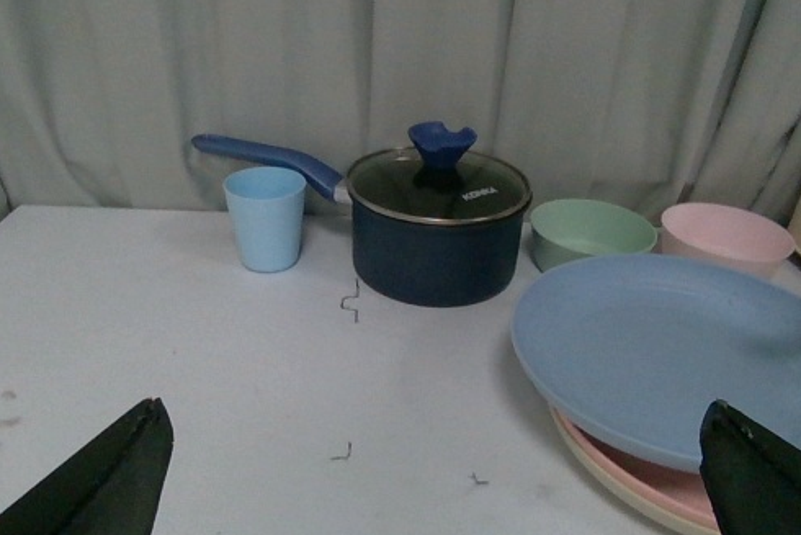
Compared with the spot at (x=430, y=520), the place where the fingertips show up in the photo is higher.
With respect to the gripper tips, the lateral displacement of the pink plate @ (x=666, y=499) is 16.1 cm right.
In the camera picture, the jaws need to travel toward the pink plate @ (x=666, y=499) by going down.
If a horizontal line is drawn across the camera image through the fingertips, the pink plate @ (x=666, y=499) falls below it.
